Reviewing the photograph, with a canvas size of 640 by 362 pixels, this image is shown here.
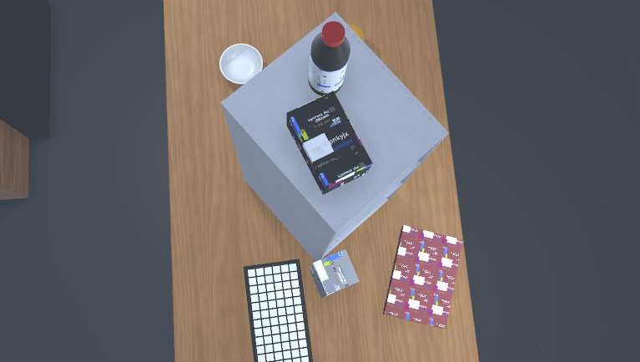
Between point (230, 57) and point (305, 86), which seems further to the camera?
point (230, 57)

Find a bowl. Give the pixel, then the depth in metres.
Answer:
[240, 62], 1.551 metres

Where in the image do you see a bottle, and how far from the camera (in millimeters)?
(329, 59), 835 millimeters

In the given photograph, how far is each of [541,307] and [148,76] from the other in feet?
5.86

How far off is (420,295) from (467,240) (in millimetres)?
1067

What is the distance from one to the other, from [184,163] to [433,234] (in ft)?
2.00

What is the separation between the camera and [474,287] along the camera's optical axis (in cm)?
239.8

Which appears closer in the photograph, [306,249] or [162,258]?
[306,249]

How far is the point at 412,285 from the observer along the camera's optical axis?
4.695 feet

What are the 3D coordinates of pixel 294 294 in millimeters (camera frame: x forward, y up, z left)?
(1427, -257, 59)

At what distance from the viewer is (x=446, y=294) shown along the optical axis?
1431 millimetres

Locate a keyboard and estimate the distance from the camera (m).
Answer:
[279,320], 1.416 m

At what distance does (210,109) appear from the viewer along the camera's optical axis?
5.005 ft

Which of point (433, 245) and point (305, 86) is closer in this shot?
point (305, 86)

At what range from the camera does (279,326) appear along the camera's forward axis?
4.636 ft

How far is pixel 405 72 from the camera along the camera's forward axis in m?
1.57

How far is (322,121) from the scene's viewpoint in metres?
0.88

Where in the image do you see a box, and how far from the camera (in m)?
[333,274], 1.258 m

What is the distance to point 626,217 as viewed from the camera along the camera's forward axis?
2488 mm

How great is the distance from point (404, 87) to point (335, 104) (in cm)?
13.9

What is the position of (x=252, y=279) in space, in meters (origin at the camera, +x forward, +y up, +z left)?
(1.429, -0.223, 0.154)
